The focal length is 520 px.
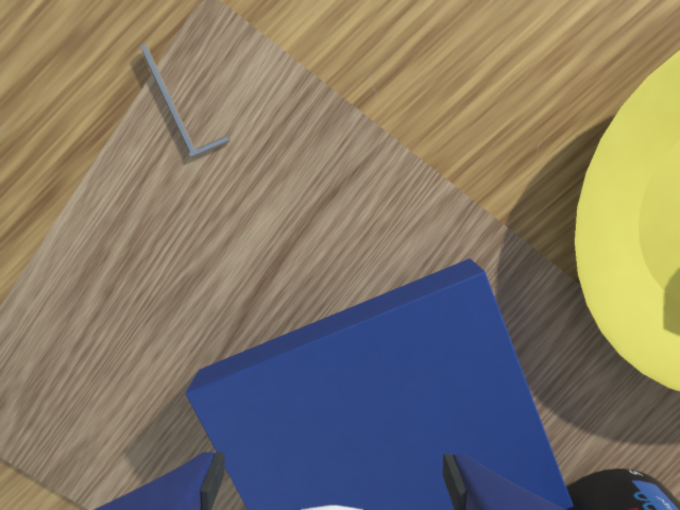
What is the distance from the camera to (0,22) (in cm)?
23.1

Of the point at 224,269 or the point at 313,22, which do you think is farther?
the point at 224,269

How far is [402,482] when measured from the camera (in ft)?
0.824

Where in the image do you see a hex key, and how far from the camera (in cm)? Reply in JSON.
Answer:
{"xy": [174, 112], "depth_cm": 23.6}

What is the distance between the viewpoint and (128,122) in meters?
0.240

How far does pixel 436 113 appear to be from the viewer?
0.242m

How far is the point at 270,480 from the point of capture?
0.250 meters

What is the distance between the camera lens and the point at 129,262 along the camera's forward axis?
254mm

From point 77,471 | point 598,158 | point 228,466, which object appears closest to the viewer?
point 598,158

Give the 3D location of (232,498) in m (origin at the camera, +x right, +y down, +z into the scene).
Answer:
(-0.058, 0.132, 0.283)

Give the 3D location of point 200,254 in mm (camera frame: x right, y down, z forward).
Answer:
(-68, 0, 253)

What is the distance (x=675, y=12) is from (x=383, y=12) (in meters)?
0.131

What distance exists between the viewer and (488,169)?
0.815 feet

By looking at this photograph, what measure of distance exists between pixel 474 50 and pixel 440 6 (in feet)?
0.080

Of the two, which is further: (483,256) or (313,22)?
(483,256)

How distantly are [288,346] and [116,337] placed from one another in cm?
9.0

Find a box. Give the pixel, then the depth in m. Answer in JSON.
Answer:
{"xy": [379, 404], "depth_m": 0.242}

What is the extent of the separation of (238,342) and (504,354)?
128mm

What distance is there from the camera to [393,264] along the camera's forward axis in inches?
10.07
